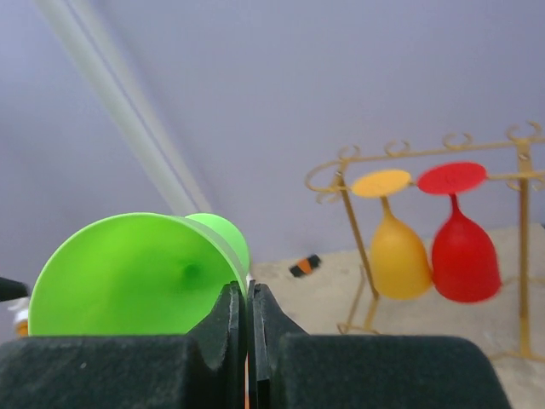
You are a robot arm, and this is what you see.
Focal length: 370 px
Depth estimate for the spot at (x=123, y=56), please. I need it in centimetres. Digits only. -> 69.7
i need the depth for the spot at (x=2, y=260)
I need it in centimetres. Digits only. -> 83.1
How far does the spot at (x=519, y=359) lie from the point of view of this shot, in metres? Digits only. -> 0.581
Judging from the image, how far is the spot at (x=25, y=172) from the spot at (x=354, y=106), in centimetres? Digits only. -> 83.1
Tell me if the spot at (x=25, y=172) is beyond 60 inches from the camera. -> No.
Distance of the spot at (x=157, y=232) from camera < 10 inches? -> Yes.
